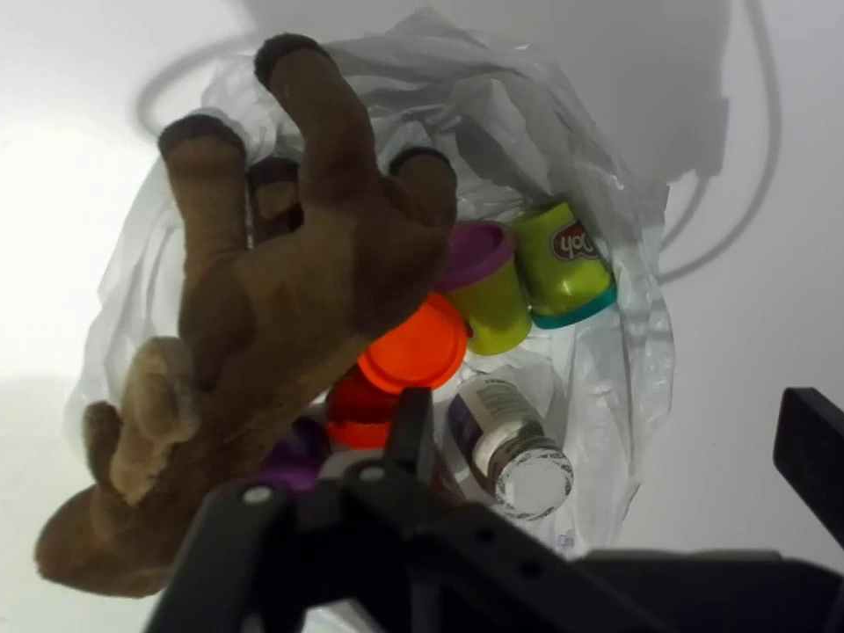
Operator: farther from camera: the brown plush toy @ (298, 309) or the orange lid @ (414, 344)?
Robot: the orange lid
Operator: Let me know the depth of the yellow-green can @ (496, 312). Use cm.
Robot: about 31 cm
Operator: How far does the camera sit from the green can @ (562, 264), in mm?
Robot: about 313 mm
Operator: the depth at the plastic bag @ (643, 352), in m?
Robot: about 0.32 m
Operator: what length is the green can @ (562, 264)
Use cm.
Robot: about 6 cm
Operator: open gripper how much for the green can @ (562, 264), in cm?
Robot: about 4 cm
